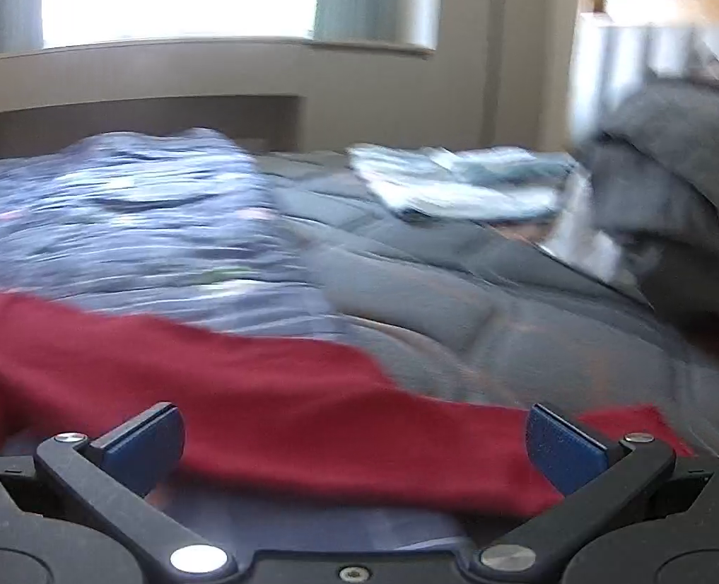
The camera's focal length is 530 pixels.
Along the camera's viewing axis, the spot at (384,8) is 209.6 centimetres out.
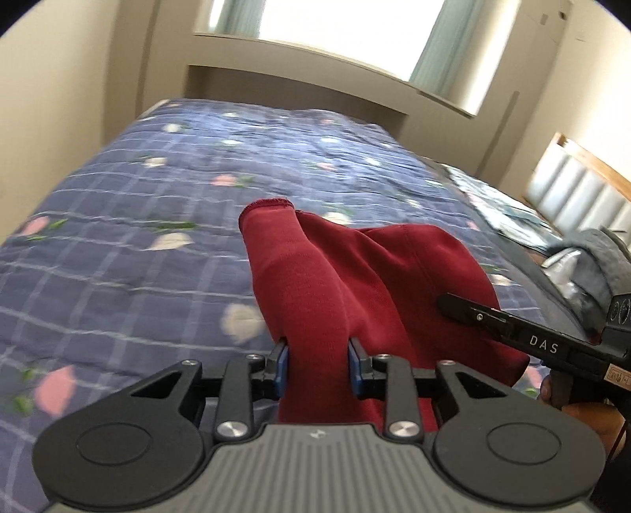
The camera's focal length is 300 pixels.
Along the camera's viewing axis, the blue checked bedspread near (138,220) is 35.6 centimetres out.
